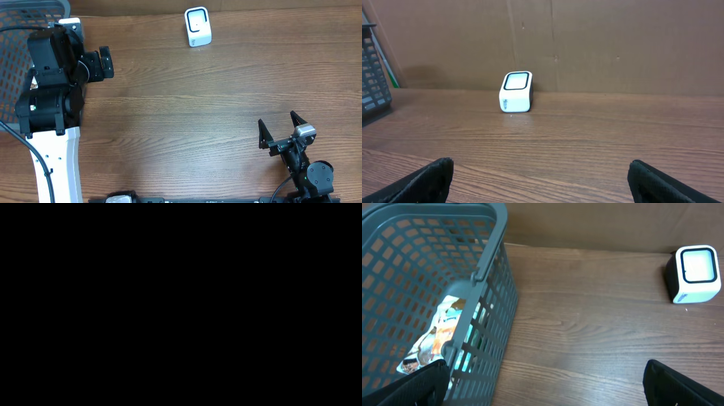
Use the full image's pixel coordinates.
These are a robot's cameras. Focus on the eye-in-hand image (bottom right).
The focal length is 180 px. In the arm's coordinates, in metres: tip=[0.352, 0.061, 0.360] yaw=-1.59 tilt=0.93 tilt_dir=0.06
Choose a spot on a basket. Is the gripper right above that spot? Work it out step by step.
Basket: at (489, 270)
Where the gripper would land: (559, 390)
Offset right in the image ≈ -0.086 m
Offset up in the image ≈ 0.144 m
Image right, in the arm's axes = (cos(yaw), sin(yaw)) = (cos(-1.59), sin(-1.59)) = (-0.019, -1.000)
Image up, in the arm's axes = (-sin(yaw), cos(yaw)) = (1.000, -0.019)
Move = offset right · image right + offset up · image up = -0.086 · (-0.019, -1.000) + 0.144 · (1.000, -0.019) = (0.146, 0.083) m
New position = tip + move = (0.352, 0.061) + (0.146, 0.083) = (0.498, 0.144) m
Distance to move = √(0.146² + 0.083²) = 0.168 m
Lined up (within 0.02 m)? 0.168 ≥ 0.02, so no
